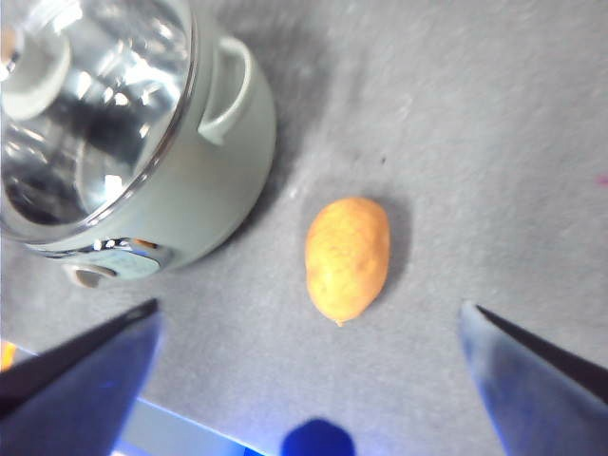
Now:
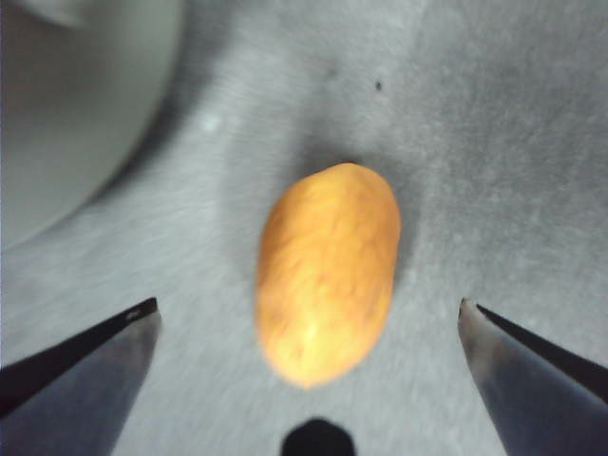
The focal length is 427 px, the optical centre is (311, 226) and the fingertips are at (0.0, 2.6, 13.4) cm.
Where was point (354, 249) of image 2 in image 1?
[350, 233]
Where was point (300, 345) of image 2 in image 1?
[324, 285]
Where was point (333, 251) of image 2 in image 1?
[338, 235]
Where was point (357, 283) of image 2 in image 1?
[351, 249]
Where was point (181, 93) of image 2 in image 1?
[278, 180]
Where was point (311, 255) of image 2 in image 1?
[327, 238]
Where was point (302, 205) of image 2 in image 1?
[324, 215]
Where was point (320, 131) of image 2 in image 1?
[351, 189]
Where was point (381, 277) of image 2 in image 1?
[366, 248]
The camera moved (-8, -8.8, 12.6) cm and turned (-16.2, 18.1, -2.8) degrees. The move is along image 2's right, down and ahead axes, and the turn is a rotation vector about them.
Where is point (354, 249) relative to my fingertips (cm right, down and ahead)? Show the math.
Same point in image 1: (350, 233)
Lens distortion: small
Corrected for the turn = (350, 233) rotated by (16.2, -18.1, 2.8) degrees = (214, 106)
Shift in y = 106 − 249 = -143 px
Pixels from centre = 106 − 226 = -120 px
Depth = (focal length × move down − pixels from centre × move ahead) / shift = (427 × (-8.8) − (-120) × 12.6) / (-143) = (-3757.6 − (-1512)) / (-143) = -2245.6 / (-143) = 15.7 cm
Right of the camera = (x − centre x) × depth / focal length = (354 − 311) × 15.7 / 427 = 1.6 cm
Down from the camera = (y − centre y) × depth / focal length = (249 − 226) × 15.7 / 427 = 0.8 cm
Offset = (right, down, depth) − fingertips = (1.6, 0.8, 15.7) − (0.0, 2.6, 13.4) = (1.6, -1.8, 2.3) cm
Is that point where the fingertips would close? no
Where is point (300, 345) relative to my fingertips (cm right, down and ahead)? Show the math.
Same point in image 1: (324, 285)
Lens distortion: small
Corrected for the turn = (324, 285) rotated by (16.2, -18.1, 2.8) degrees = (185, 160)
Shift in y = 160 − 345 = -185 px
Pixels from centre = 160 − 226 = -66 px
Depth = (focal length × move down − pixels from centre × move ahead) / shift = (427 × (-8.8) − (-66) × 12.6) / (-185) = (-3757.6 − (-831.6)) / (-185) = -2926 / (-185) = 15.8 cm
Right of the camera = (x − centre x) × depth / focal length = (300 − 311) × 15.8 / 427 = -0.4 cm
Down from the camera = (y − centre y) × depth / focal length = (345 − 226) × 15.8 / 427 = 4.4 cm
Offset = (right, down, depth) − fingertips = (-0.4, 4.4, 15.8) − (0.0, 2.6, 13.4) = (-0.4, 1.8, 2.4) cm
Is that point where the fingertips would close? no
